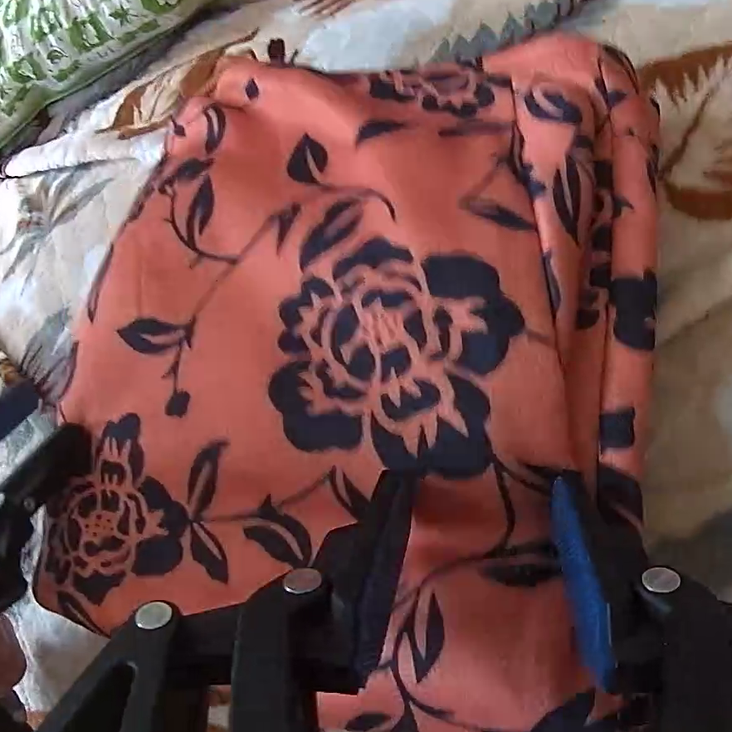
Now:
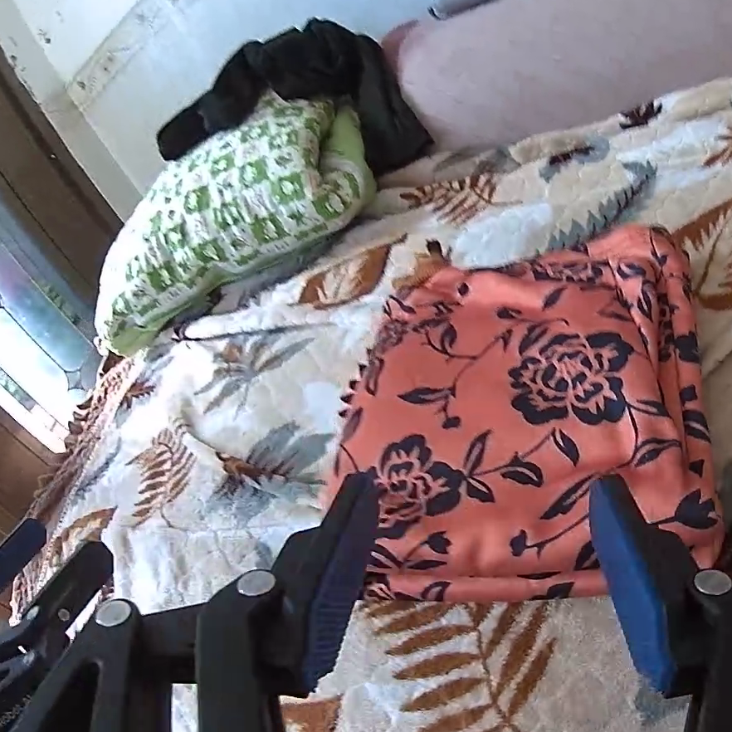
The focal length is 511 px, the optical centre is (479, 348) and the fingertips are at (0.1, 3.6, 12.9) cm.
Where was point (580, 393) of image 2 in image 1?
[393, 396]
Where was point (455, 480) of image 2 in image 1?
[175, 521]
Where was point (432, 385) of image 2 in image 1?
[163, 315]
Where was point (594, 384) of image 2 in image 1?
[423, 384]
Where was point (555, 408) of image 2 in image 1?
[341, 417]
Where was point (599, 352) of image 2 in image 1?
[447, 309]
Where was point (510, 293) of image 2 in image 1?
[317, 108]
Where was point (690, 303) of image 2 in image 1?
[654, 196]
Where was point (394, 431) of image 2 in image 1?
[109, 397]
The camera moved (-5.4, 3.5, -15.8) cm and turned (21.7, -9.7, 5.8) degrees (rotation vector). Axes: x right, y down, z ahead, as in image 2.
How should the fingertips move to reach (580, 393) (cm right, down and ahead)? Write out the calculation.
Same point in image 1: (393, 396)
Lens distortion: small
With the camera's turn undone = (393, 396) rotated by (-21.7, 9.7, -5.8) degrees = (493, 612)
Parallax in y = 612 − 393 = 219 px
Pixels from centre = 612 − 348 = 264 px
Depth = (focal length × move down − pixels from centre × move ahead) ÷ parallax = (511 × 3.5 − 264 × (-15.8)) ÷ 219 = (1788.5 − (-4171.2)) ÷ 219 = 5959.7 ÷ 219 = 27.2 cm
Right of the camera = (x − centre x) × depth ÷ focal length = (580 − 479) × 27.2 ÷ 511 = 5.4 cm
Down from the camera = (y − centre y) × depth ÷ focal length = (393 − 348) × 27.2 ÷ 511 = 2.4 cm
Offset = (right, down, depth) − fingertips = (5.4, 2.4, 27.2) − (0.1, 3.6, 12.9) = (5.3, -1.2, 14.3) cm
If I closed now, would that point be between the fingertips? no
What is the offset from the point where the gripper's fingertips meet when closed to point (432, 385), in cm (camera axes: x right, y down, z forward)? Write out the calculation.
Same point in image 1: (163, 315)
Lens distortion: too large to triangulate
Depth ≈ 32.8 cm
Right of the camera = (x − centre x) × depth ÷ focal length = (432 − 479) × 32.8 ÷ 511 = -3.0 cm
Down from the camera = (y − centre y) × depth ÷ focal length = (385 − 348) × 32.8 ÷ 511 = 2.4 cm
Offset = (right, down, depth) − fingertips = (-3.0, 2.4, 32.8) − (0.1, 3.6, 12.9) = (-3.1, -1.2, 19.9) cm
If I closed now, would that point be between the fingertips? no
